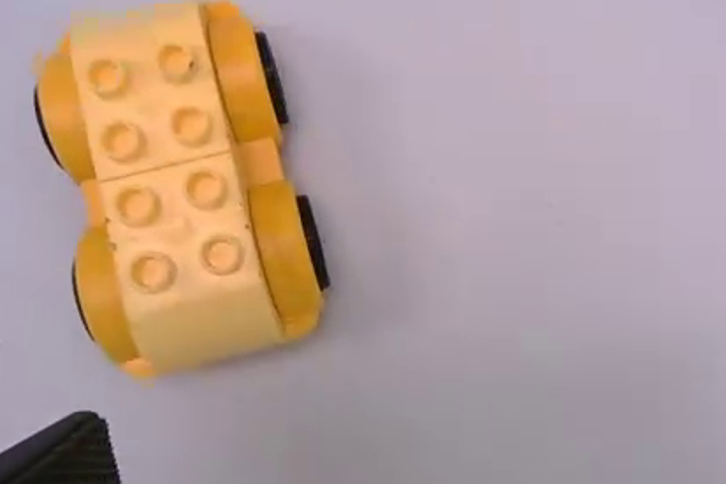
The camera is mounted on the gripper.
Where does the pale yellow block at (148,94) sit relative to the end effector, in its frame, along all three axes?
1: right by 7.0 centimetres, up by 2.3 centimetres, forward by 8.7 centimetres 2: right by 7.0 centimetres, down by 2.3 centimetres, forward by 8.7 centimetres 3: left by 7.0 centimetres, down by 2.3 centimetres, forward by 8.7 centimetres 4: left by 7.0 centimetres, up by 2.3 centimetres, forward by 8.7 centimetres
4
